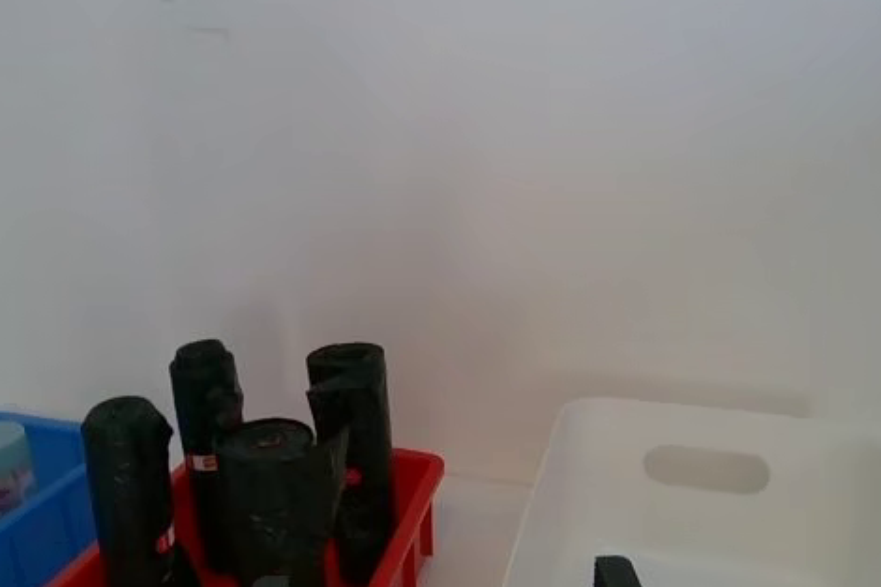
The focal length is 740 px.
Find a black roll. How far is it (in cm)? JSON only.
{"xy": [347, 372], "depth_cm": 43.1}
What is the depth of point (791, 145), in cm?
47.1
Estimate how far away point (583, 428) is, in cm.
49.7
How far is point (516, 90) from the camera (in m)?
0.506
